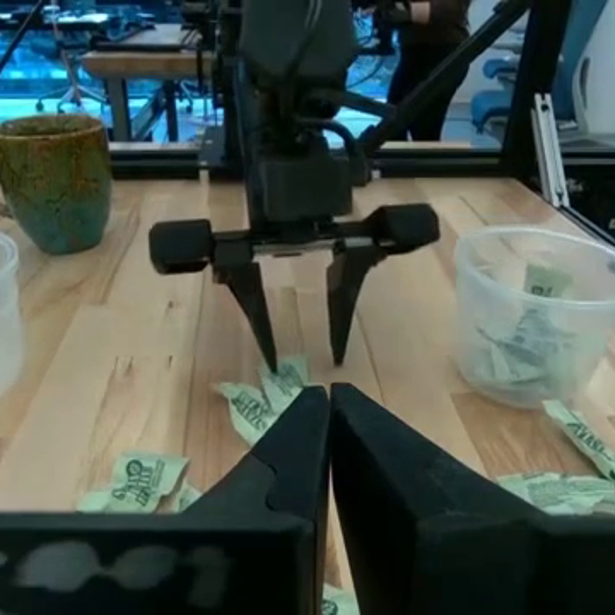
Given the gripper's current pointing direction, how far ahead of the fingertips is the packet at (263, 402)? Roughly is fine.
About 21cm.
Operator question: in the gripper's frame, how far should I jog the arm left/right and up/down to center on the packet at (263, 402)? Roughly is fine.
Left 2cm, down 12cm.
